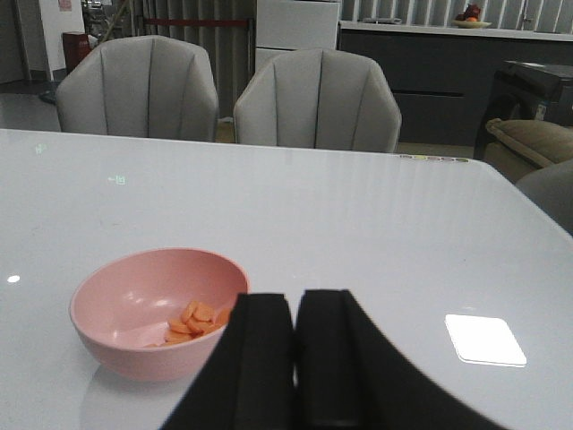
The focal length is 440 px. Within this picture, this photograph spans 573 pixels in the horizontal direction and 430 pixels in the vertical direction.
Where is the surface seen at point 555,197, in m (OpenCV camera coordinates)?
(0.422, -0.011, 0.692)

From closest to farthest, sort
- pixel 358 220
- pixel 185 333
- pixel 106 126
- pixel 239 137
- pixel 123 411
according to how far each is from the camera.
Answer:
pixel 123 411, pixel 185 333, pixel 358 220, pixel 239 137, pixel 106 126

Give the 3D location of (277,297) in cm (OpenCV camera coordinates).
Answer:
(-0.2, 2.4, 11.1)

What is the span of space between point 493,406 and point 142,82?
1.328 meters

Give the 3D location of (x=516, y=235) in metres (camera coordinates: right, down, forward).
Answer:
(0.313, 0.041, 0.600)

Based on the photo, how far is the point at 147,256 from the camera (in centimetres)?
39.5

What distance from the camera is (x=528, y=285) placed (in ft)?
1.602

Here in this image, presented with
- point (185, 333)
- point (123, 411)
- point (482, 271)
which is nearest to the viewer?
point (123, 411)

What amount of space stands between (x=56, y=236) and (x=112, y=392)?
0.273m

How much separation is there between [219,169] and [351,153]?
28.2 centimetres

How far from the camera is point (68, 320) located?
396 mm

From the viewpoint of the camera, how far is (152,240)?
0.536 metres

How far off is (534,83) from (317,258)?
1659 millimetres

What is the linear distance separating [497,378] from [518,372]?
0.90 inches

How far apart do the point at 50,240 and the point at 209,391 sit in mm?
518

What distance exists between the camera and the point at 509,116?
71.92 inches

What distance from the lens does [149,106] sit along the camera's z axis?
1.407 meters

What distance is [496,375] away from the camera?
1.190 ft

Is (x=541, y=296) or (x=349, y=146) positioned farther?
(x=349, y=146)

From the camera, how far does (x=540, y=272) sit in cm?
51.4

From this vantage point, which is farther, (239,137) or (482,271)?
(239,137)

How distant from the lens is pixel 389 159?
2.867 feet

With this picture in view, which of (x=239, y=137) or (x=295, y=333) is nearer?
(x=295, y=333)
